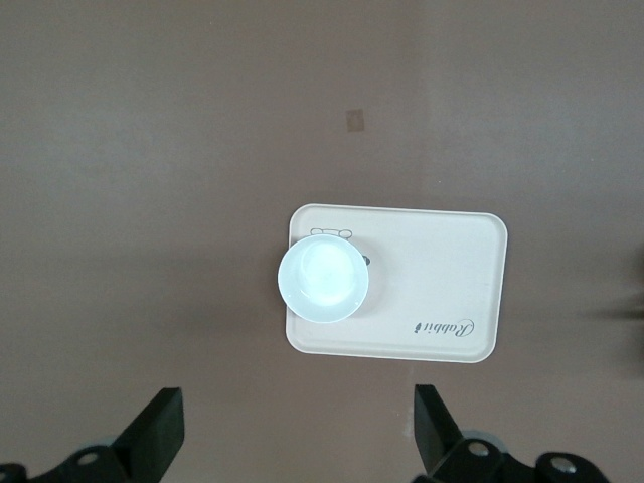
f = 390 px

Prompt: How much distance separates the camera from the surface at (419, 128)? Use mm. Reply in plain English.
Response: Somewhere near 534 millimetres.

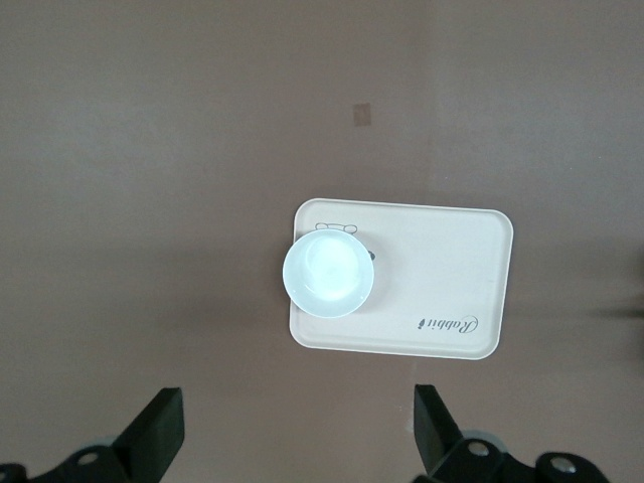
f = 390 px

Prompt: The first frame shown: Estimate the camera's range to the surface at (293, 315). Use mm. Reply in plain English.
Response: It's 575 millimetres away.

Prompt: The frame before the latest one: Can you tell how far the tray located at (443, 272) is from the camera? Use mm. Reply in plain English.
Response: I'd estimate 559 millimetres.

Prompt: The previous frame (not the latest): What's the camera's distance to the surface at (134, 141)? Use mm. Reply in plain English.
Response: Its depth is about 551 millimetres.

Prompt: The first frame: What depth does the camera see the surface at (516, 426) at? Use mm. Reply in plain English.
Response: 586 millimetres, roughly.

